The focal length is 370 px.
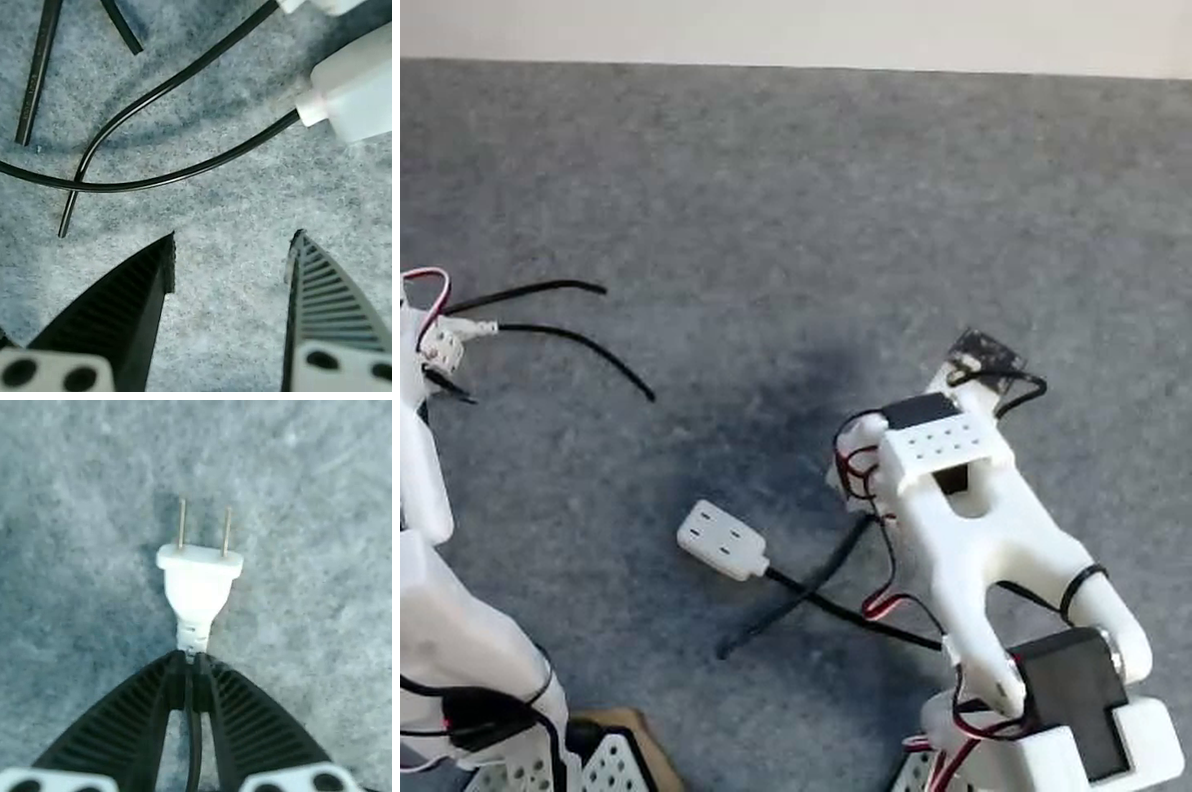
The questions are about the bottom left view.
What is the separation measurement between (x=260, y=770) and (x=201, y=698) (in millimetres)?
35

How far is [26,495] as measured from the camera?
0.370ft

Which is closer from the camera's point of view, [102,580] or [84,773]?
[84,773]

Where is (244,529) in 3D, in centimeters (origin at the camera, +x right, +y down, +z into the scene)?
(1.4, -2.0, 10.8)

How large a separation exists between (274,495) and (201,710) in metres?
0.069

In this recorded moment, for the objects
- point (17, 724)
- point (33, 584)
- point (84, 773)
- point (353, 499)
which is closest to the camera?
point (84, 773)

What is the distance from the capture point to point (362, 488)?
0.327ft

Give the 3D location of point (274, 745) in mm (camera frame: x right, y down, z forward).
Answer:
(19, 36, 87)

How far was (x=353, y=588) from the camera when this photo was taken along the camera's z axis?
0.360 ft

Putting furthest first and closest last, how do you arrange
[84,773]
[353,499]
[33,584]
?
[33,584] > [353,499] > [84,773]

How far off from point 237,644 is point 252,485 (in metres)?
0.051

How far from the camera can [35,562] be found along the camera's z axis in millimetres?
120

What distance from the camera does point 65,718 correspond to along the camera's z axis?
0.142m

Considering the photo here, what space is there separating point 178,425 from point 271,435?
0.025 meters

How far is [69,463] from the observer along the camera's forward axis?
0.108m

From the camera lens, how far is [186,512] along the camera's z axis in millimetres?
108

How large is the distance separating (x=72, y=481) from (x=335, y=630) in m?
0.092

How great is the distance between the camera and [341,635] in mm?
116

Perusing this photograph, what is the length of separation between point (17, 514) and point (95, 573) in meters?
0.028

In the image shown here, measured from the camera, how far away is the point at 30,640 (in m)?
0.132

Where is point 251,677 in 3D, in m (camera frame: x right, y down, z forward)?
(0.019, 0.028, 0.126)

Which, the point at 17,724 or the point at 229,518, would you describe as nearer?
the point at 229,518

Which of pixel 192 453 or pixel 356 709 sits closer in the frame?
pixel 192 453
